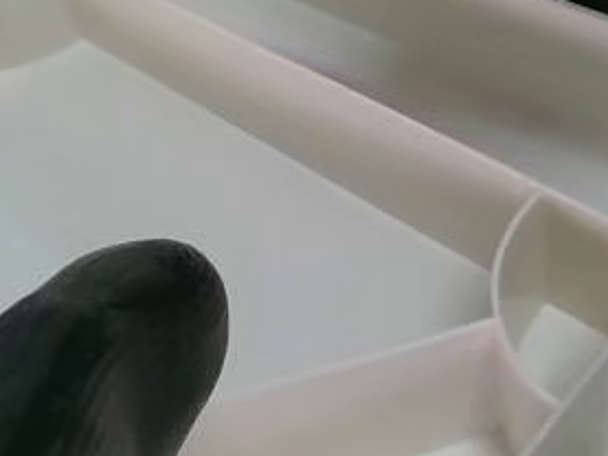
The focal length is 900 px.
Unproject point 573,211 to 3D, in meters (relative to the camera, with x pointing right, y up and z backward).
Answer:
(0.051, 0.003, -0.163)

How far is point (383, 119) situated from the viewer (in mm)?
188

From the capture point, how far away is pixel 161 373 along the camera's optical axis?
8.6cm

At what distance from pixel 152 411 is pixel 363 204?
125 millimetres

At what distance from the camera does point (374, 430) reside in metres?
0.154

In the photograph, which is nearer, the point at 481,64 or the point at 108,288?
the point at 108,288

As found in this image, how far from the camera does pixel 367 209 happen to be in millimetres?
203

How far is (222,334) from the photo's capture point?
0.336ft

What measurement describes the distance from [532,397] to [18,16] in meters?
0.192

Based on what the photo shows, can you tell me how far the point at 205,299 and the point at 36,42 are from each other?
0.198 meters

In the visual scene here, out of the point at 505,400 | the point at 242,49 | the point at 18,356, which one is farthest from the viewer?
the point at 242,49

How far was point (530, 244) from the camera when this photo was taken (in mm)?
171

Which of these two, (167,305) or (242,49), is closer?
(167,305)

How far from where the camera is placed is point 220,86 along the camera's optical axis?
0.231 m

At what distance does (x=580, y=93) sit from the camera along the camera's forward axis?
0.680 ft

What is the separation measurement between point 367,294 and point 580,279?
43 mm

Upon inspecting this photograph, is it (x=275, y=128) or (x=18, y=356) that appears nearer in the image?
(x=18, y=356)

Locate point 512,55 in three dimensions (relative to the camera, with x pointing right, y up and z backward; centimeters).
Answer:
(5.1, 4.3, -21.6)

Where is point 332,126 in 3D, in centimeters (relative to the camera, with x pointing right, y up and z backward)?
(0.7, 2.3, -20.3)

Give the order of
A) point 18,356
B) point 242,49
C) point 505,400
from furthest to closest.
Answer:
point 242,49
point 505,400
point 18,356

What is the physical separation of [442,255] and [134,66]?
0.381ft

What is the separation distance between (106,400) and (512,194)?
0.114 meters

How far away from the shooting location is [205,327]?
0.095 metres
